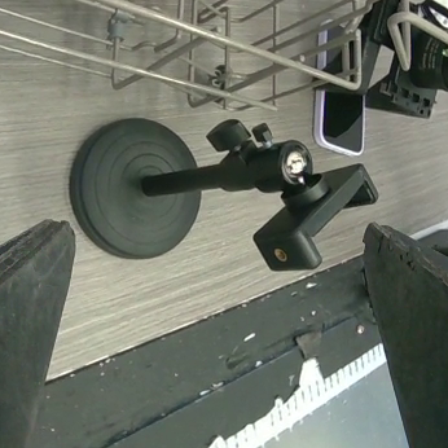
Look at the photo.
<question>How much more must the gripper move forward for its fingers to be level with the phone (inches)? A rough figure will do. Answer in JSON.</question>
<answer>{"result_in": 13}</answer>
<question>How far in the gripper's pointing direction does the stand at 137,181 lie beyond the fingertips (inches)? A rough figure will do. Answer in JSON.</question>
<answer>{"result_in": 6}</answer>
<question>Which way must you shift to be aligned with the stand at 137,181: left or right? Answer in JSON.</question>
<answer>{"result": "left"}</answer>
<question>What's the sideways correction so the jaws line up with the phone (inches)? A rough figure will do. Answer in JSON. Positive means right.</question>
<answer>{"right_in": 5}</answer>
